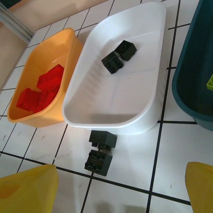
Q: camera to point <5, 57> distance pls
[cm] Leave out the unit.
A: 73.6
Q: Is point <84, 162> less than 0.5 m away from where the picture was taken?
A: Yep
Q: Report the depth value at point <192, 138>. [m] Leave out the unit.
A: 0.224
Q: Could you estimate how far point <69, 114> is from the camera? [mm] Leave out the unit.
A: 293
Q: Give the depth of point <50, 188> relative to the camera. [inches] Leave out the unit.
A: 3.4
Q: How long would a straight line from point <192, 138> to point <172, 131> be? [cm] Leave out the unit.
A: 2.8
